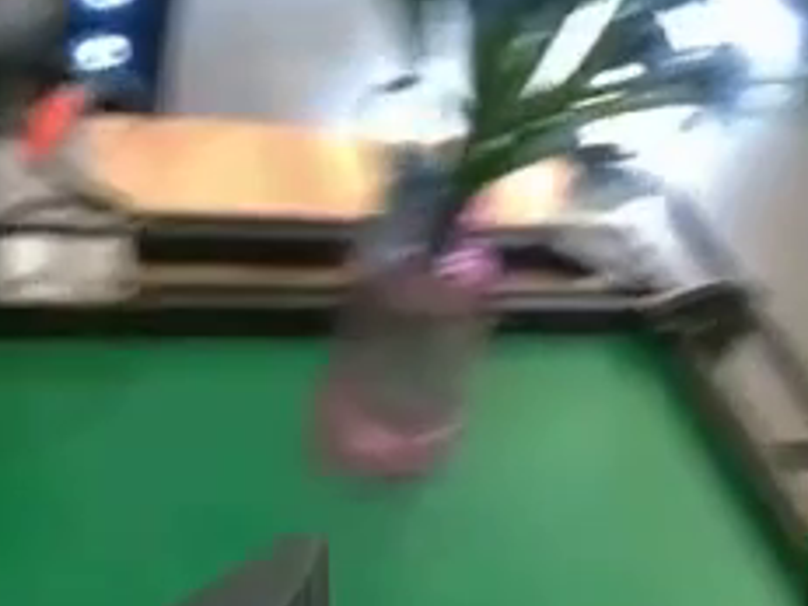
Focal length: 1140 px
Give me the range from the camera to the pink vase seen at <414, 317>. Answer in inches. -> 17.7
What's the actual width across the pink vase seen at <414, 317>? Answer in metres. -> 0.056
